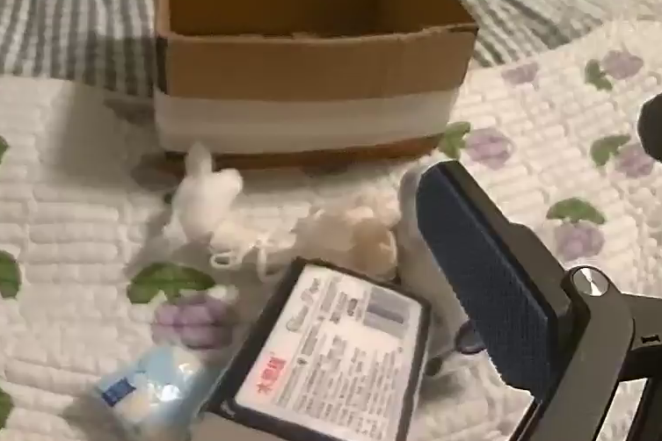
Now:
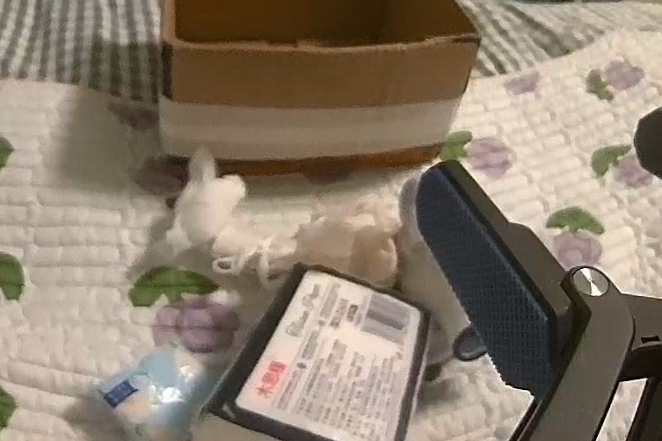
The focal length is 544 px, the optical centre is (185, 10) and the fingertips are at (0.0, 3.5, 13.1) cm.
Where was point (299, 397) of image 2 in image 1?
[299, 394]
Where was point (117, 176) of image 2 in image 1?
[114, 171]
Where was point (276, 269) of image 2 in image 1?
[274, 264]
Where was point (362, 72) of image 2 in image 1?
[359, 63]
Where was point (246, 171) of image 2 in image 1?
[243, 165]
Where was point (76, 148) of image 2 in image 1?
[71, 143]
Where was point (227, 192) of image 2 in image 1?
[224, 187]
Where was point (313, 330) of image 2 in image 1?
[313, 326]
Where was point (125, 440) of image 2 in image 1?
[123, 439]
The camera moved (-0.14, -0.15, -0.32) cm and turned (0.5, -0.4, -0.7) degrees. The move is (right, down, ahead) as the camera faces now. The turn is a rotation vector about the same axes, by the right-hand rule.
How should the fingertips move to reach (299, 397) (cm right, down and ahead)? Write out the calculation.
In image 1: (299, 394)
Lens distortion: too large to triangulate
Depth: about 16.5 cm
Right of the camera: about 4.3 cm
Down from the camera: about 14.7 cm
Offset = (right, down, depth) - fingertips = (4.3, 14.7, 16.5) - (0.0, 3.5, 13.1) = (4.3, 11.2, 3.4) cm
Between the fingers? no
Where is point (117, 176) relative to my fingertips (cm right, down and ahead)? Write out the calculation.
In image 1: (114, 171)
Lens distortion: small
With the camera's turn undone = (114, 171) rotated by (-0.5, 0.4, 0.7) degrees = (116, 175)
Disparity in x = 116 - 117 = -1 px, too small to triangulate
Depth: about 35.2 cm
Right of the camera: about -4.6 cm
Down from the camera: about 11.2 cm
Offset = (right, down, depth) - fingertips = (-4.6, 11.2, 35.2) - (0.0, 3.5, 13.1) = (-4.6, 7.7, 22.1) cm
Between the fingers? no
